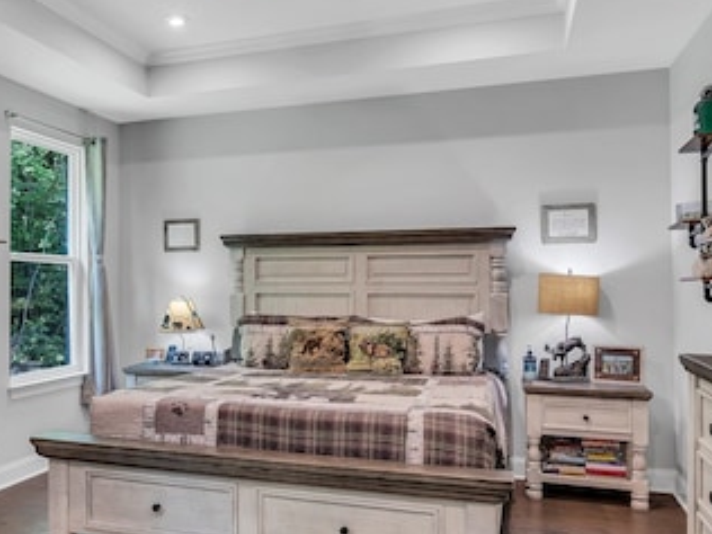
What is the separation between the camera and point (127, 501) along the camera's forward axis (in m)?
2.91

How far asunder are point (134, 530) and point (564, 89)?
12.3 feet

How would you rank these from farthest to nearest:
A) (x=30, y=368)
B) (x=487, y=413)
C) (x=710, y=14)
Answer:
(x=30, y=368), (x=710, y=14), (x=487, y=413)

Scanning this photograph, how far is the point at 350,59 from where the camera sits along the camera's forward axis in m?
4.46

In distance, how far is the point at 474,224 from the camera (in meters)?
4.88

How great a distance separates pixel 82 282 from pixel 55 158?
92 centimetres

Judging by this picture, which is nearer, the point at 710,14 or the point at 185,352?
the point at 710,14

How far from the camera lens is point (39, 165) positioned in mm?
4640

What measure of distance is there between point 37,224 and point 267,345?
183cm

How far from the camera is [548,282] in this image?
4488mm

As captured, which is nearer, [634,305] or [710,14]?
[710,14]

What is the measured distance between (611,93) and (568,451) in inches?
88.1

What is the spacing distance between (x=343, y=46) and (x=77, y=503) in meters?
3.10

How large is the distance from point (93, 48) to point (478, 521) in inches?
133

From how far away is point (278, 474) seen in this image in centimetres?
273

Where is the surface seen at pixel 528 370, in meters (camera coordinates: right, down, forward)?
(1.05, 0.66, 4.58)

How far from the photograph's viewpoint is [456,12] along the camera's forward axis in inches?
166

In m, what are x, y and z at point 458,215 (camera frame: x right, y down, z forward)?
(0.66, -0.34, 4.91)

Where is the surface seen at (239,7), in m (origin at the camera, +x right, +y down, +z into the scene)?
(-0.67, -1.46, 3.96)

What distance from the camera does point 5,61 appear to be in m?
3.81

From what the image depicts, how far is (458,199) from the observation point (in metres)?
4.92

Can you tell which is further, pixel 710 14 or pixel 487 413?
pixel 710 14

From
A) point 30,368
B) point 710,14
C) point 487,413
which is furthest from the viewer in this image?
point 30,368
